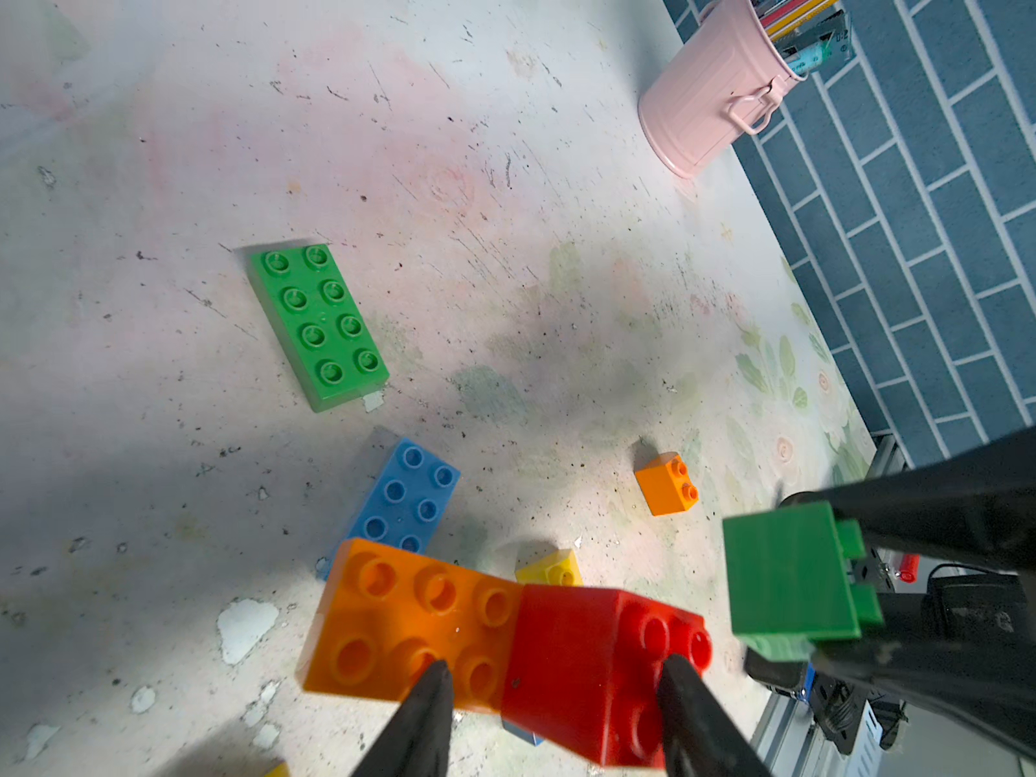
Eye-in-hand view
Need depth of the lego at [295, 276] from the camera. (in cm) 18.7 cm.
how far between the lego at [295, 276] and the orange brick at [408, 610]
(in cm) 15.0 cm.
How far does the orange brick at [408, 610] extend at its longest (cm)? 4.8 cm.
